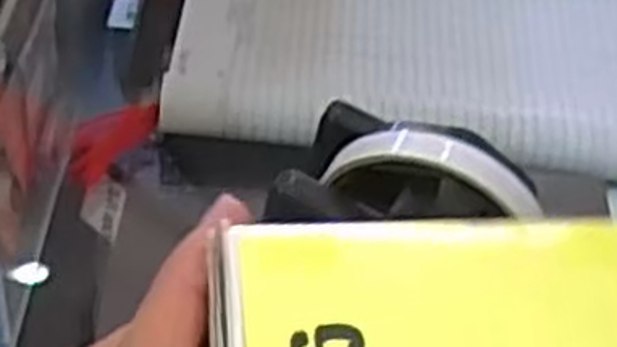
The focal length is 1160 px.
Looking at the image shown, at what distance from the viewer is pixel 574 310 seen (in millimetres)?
246

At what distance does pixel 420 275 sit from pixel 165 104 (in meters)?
0.273

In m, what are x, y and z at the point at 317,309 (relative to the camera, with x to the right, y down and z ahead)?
(0.002, 0.028, 0.238)

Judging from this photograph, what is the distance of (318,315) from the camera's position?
0.778ft

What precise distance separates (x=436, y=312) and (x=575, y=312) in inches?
1.18

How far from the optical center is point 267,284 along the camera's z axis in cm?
24.2

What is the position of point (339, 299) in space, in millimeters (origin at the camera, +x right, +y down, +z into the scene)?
(7, 26, 241)

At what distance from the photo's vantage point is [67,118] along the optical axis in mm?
511

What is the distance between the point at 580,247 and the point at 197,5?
349 mm

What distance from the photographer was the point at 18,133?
42.4 cm

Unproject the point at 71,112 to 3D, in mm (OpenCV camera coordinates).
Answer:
(-106, -27, 516)

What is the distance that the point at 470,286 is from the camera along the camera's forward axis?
0.247m

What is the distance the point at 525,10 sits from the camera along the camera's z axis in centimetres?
59.7

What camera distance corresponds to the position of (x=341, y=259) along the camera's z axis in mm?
249

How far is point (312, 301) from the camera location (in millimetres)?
240

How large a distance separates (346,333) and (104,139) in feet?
0.992
